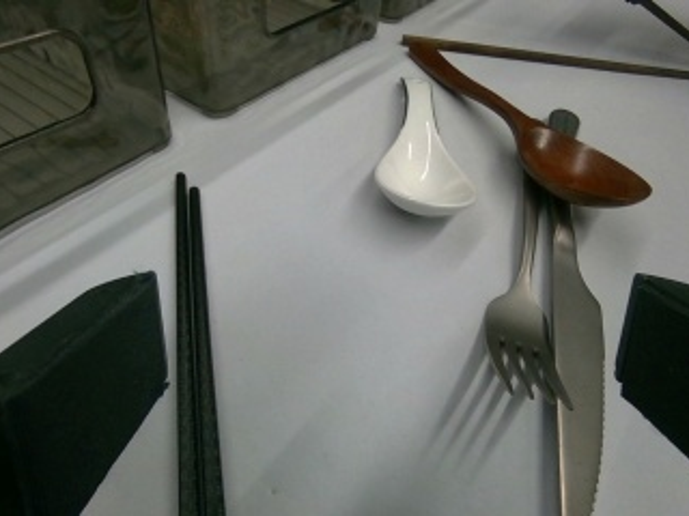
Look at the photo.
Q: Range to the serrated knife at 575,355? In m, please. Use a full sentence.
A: The serrated knife at 575,355 sits 0.161 m from the camera.
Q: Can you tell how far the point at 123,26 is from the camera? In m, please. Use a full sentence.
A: The depth at the point at 123,26 is 0.169 m.
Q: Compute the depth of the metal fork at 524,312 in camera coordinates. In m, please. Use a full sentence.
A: In camera coordinates, the metal fork at 524,312 has a depth of 0.173 m.
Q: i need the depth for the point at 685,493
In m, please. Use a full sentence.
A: The point at 685,493 is at a depth of 0.134 m.
